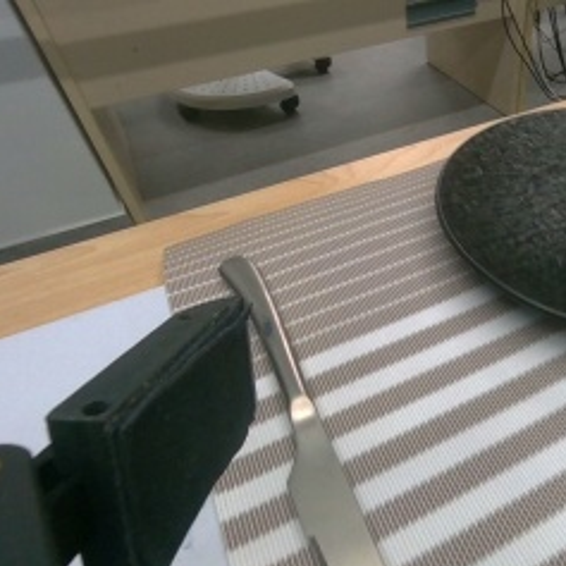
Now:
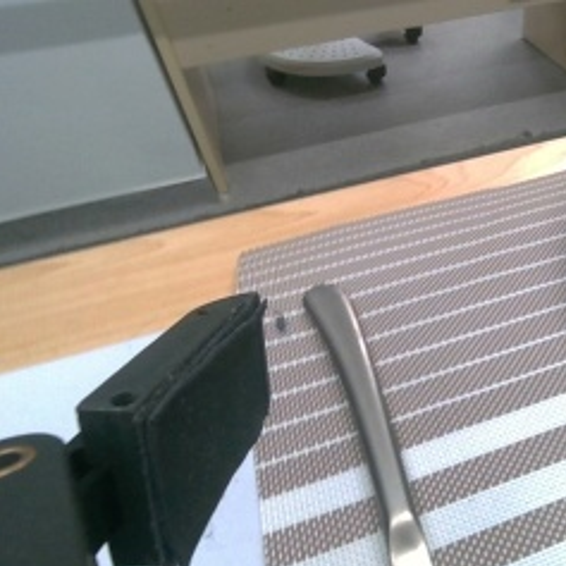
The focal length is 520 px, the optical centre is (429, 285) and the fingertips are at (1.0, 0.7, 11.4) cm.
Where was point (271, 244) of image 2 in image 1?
[191, 239]
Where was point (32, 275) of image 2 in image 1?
out of view
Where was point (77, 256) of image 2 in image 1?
[16, 265]
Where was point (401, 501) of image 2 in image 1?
[299, 390]
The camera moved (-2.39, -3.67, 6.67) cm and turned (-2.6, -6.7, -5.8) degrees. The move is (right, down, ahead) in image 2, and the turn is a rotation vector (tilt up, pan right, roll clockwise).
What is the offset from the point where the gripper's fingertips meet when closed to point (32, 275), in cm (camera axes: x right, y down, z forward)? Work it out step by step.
Match in image 1: out of view, so can't triangulate
Depth ≈ 27.0 cm
Right of the camera ≈ -20.9 cm
Down from the camera ≈ -0.5 cm
Offset = (right, down, depth) - fingertips = (-20.9, -0.5, 27.0) - (1.0, 0.7, 11.4) = (-21.9, -1.2, 15.6) cm
Would the fingertips close on that exact spot? no
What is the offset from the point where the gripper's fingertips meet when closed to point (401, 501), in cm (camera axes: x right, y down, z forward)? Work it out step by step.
Match in image 1: (299, 390)
Lens distortion: small
Without the rotation = (299, 390) rotated by (2.6, 6.7, 5.8) degrees = (354, 353)
Parallax in y = 353 - 501 = -148 px
Pixels from centre = 353 - 285 = 68 px
Depth = (focal length * move down - pixels from centre * move ahead) / parallax = (520 * (-3.67) - 68 * 6.67) / (-148) = (-1908.4 - 453.56) / (-148) = -2361.96 / (-148) = 16.0 cm
Right of the camera = (x - centre x) * depth / focal length = (401 - 429) * 16.0 / 520 = -0.9 cm
Down from the camera = (y - centre y) * depth / focal length = (501 - 285) * 16.0 / 520 = 6.6 cm
Offset = (right, down, depth) - fingertips = (-0.9, 6.6, 16.0) - (1.0, 0.7, 11.4) = (-1.9, 5.9, 4.6) cm
Would the fingertips close on that exact spot? no
